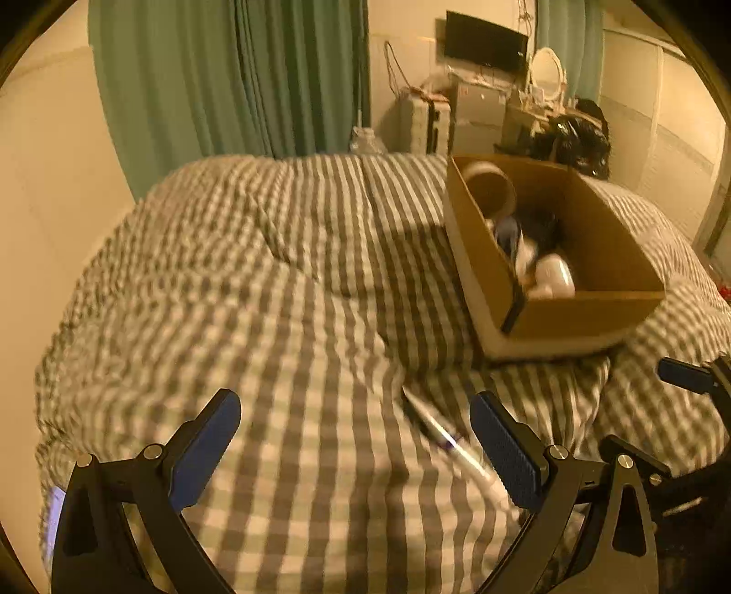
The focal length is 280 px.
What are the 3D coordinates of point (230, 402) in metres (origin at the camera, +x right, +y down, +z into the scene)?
(-0.048, 0.035, 0.097)

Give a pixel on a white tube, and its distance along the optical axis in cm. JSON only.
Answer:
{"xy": [446, 439], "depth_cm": 17.5}

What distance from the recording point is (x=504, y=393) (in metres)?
0.207

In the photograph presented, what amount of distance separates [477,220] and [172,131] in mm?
1206

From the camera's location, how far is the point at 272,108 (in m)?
1.701

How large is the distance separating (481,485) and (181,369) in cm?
20.7

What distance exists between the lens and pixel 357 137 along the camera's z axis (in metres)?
1.456

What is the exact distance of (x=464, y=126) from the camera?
1.532 m

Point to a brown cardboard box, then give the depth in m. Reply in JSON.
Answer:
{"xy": [590, 315], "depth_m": 0.160}

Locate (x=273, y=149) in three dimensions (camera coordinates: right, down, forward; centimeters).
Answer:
(-66.4, -134.1, 197.1)

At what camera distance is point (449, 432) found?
0.591ft

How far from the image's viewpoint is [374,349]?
0.782 feet

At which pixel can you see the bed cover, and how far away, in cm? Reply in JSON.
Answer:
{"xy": [274, 297], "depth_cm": 22.6}

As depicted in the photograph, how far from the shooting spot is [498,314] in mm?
193

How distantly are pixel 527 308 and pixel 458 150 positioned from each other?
6.594ft

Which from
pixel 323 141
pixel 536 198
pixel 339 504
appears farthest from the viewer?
pixel 323 141

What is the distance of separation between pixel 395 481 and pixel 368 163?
1.643ft

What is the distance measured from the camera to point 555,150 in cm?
102.8

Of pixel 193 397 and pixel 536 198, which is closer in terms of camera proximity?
pixel 193 397

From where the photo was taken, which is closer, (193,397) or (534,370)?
(193,397)
